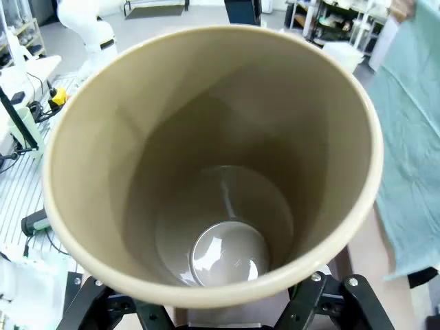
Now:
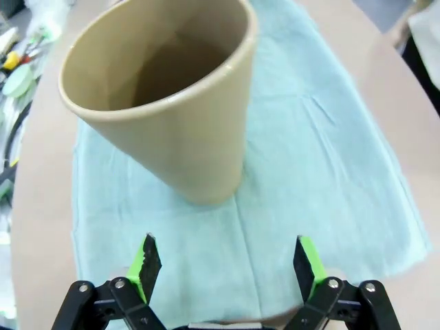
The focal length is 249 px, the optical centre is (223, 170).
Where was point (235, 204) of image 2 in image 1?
hidden
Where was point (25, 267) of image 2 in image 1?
hidden
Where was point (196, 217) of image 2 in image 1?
hidden
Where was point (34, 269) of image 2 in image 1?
hidden
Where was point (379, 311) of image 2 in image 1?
on the gripper
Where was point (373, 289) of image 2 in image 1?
on the gripper
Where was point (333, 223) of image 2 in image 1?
hidden
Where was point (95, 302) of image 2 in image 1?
on the gripper
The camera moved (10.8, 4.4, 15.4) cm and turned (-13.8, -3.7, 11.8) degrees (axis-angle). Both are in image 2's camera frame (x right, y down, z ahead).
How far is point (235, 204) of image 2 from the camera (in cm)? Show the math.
In image 1: hidden, so can't triangulate
Estimated depth ≈ 21.5 cm
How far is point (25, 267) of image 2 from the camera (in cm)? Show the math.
In image 1: hidden, so can't triangulate
Estimated depth ≈ 22.0 cm
